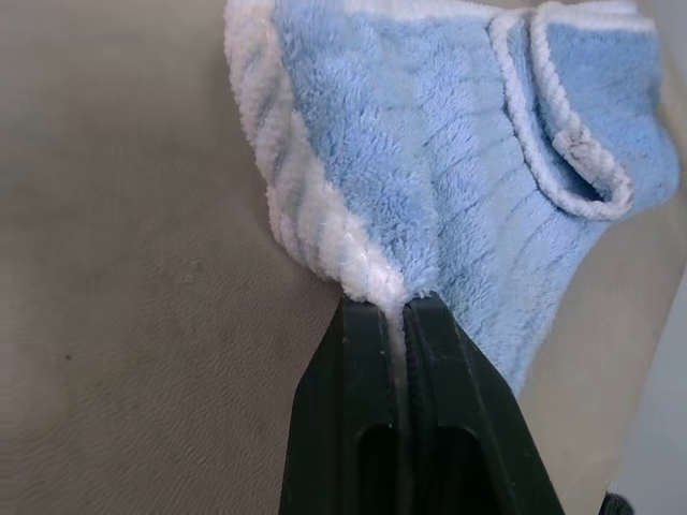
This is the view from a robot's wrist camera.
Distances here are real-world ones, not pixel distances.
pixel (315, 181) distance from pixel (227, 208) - 1.1 inches
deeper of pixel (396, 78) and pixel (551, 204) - Pixel (551, 204)
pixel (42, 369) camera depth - 3.0 inches
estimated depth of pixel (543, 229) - 5.4 inches
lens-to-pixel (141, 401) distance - 3.3 inches
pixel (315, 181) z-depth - 3.4 inches
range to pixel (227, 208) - 4.0 inches
